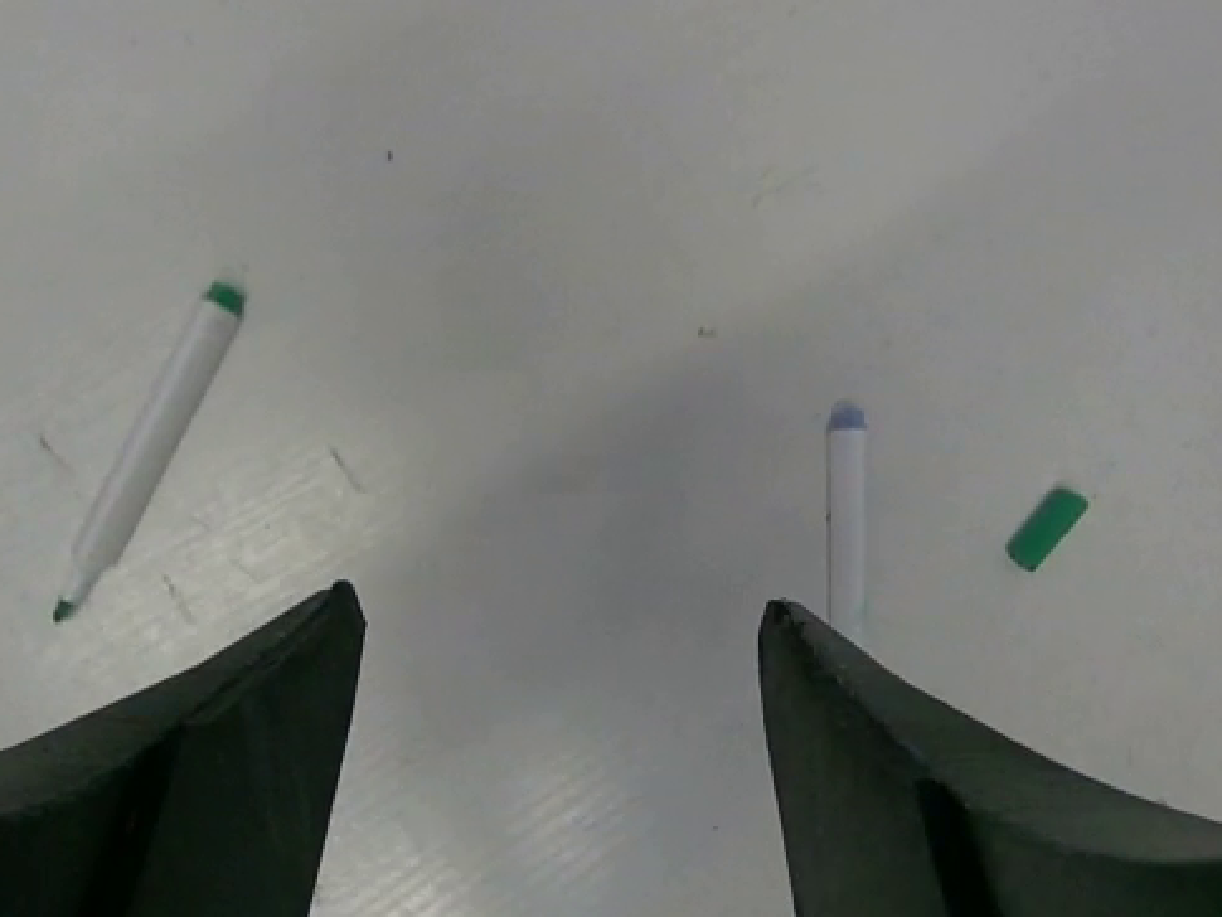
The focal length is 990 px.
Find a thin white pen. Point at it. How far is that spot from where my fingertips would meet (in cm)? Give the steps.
Where the fingertips would meet: at (559, 617), depth ≈ 14.9 cm
Thin white pen: at (167, 411), depth ≈ 29.9 cm
Ahead = object depth − fingertip depth = 29.9 − 14.9 = 15.0 cm
Right of the fingertips ≈ -12.5 cm
Down from the fingertips ≈ -4.5 cm
Distance = √(ahead² + right² + down²) = √(15.0² + (-12.5)² + (-4.5)²) = 20.0 cm
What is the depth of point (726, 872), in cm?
33.1
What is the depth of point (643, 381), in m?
0.327
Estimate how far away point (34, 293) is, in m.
0.297
